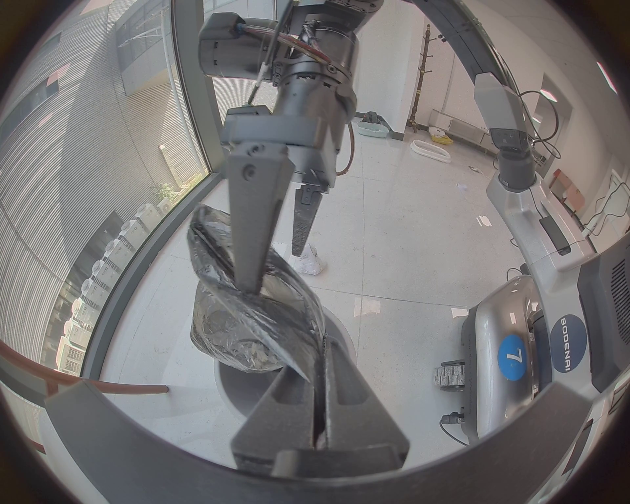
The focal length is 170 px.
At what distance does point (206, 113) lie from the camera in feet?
2.224

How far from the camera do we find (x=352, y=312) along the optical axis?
519mm

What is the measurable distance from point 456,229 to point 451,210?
17.9 cm

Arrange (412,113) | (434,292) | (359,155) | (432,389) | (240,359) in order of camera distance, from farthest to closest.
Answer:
1. (412,113)
2. (359,155)
3. (434,292)
4. (432,389)
5. (240,359)

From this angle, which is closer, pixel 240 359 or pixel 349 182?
pixel 240 359

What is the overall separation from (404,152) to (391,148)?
13.4 cm

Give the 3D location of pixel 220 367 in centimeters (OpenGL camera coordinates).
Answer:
(-15.4, -18.7, -22.4)

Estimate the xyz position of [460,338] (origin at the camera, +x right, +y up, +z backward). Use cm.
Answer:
(50.4, -29.8, -44.0)

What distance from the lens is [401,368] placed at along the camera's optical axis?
408 mm

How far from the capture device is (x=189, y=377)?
0.371 meters

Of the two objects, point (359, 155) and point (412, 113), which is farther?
point (412, 113)

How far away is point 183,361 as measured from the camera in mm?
397

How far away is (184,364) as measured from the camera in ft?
1.287

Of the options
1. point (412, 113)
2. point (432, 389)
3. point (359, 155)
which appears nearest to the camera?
point (432, 389)

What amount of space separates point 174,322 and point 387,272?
792 mm

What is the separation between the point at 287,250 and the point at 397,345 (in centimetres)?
51.3

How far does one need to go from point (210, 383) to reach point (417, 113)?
12.850 ft

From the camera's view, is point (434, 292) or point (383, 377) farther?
point (434, 292)

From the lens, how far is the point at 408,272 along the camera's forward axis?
23.91 inches

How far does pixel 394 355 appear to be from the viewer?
43.3 centimetres

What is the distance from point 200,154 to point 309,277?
3.536ft

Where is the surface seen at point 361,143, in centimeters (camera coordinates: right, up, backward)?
(47.0, 108.8, -149.3)

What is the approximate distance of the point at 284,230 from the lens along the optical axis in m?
0.734
